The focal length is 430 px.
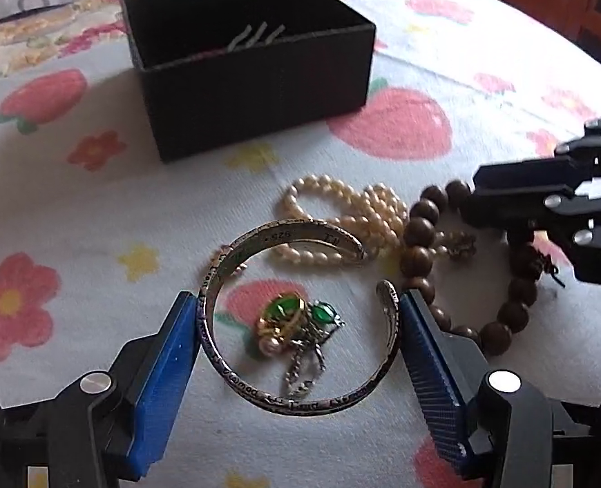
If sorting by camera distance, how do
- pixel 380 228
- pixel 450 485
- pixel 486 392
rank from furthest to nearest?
pixel 380 228
pixel 450 485
pixel 486 392

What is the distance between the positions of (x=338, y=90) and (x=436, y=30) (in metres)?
0.18

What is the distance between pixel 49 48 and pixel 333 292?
3.746ft

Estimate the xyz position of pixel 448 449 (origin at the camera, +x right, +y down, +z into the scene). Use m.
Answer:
(0.029, 0.042, 0.075)

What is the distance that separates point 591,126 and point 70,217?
0.877 ft

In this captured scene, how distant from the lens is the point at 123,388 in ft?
0.26

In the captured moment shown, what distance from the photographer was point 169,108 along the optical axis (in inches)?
7.47

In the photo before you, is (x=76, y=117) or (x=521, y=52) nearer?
(x=76, y=117)

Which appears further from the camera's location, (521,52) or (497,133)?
(521,52)

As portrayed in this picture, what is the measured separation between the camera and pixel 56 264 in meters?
0.17

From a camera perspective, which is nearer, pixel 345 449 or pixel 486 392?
pixel 486 392

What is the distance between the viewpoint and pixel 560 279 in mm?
173

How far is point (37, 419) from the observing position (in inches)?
2.71

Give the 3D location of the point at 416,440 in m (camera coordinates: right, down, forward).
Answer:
(0.040, 0.069, 0.133)

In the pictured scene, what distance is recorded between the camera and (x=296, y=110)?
22.5 cm

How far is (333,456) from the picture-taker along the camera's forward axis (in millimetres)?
130

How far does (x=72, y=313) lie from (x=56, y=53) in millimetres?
1044

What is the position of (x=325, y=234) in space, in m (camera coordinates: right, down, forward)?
(0.008, -0.003, 0.135)

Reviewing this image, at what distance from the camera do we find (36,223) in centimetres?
18.7

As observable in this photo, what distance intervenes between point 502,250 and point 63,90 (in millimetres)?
304

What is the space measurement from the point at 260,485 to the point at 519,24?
461 mm

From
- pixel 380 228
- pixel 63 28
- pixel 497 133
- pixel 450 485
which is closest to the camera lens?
pixel 450 485

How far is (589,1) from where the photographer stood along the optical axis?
903mm
